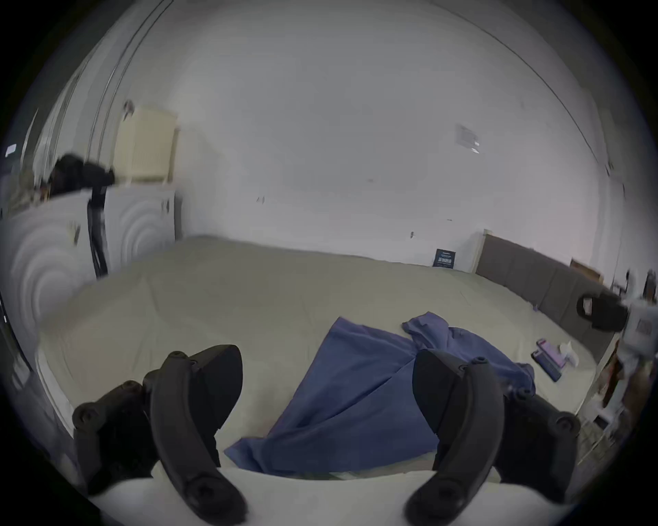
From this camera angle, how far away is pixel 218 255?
818 mm

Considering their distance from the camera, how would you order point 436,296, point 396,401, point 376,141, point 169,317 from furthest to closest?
point 376,141 > point 436,296 > point 169,317 > point 396,401

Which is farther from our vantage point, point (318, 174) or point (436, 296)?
point (318, 174)

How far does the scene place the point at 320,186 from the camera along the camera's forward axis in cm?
108.0

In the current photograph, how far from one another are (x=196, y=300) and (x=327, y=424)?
465 mm

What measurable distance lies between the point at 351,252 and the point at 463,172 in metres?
0.990

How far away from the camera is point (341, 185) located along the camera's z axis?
3.542 ft

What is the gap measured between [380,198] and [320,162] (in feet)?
1.360

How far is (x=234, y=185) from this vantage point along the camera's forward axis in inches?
41.58

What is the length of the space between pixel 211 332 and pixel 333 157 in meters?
1.055

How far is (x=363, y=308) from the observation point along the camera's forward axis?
0.582m

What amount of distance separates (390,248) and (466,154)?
907 mm

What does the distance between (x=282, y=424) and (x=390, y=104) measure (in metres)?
1.472

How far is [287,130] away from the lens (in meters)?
0.957

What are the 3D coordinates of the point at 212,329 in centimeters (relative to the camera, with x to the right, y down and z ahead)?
(-26.8, 15.1, 37.7)

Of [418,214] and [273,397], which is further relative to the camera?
[418,214]

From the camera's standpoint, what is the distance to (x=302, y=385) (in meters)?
0.292

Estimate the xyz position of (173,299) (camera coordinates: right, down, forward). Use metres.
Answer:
(-0.448, 0.102, 0.435)

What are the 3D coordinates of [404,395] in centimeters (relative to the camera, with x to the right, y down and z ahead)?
(12.8, 22.4, 26.6)

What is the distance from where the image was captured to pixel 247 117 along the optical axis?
0.910m

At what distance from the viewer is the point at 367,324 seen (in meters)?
0.499

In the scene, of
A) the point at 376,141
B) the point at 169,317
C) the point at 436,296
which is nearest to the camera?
the point at 169,317
